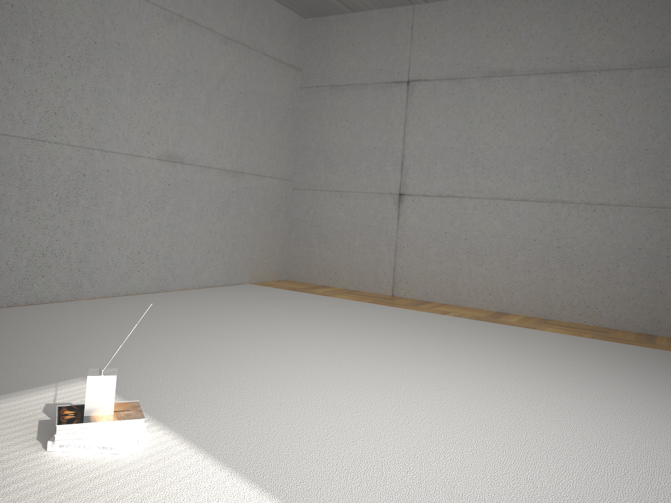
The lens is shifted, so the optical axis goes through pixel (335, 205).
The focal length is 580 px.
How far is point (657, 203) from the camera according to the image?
498 cm

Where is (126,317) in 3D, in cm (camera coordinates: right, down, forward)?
(-144, 77, 399)

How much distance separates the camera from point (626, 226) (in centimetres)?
509

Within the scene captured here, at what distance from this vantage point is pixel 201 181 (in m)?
5.60

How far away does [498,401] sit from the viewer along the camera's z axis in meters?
2.69

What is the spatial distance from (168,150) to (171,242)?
83 centimetres

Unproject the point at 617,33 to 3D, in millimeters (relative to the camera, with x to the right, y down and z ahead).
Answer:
(2540, -1545, 5216)

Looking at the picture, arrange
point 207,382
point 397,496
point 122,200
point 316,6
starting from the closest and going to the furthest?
point 397,496 → point 207,382 → point 122,200 → point 316,6

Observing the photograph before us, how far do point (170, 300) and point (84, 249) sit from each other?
79cm

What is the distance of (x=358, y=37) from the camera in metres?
6.58

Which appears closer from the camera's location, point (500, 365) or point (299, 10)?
point (500, 365)

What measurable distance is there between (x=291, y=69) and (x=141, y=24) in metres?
2.21

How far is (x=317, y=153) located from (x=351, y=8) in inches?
66.0

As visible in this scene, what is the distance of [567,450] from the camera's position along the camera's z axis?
2.16 meters

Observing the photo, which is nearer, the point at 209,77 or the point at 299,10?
the point at 209,77

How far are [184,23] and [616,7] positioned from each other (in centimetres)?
392

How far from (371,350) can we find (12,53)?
3.13 meters

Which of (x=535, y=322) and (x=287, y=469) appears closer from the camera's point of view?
(x=287, y=469)

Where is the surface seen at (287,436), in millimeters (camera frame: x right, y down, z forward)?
(-173, 833, 2085)

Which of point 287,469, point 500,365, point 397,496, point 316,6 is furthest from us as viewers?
point 316,6

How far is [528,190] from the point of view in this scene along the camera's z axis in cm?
554

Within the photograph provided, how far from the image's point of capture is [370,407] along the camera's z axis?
8.12 feet

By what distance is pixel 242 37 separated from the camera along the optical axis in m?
6.00
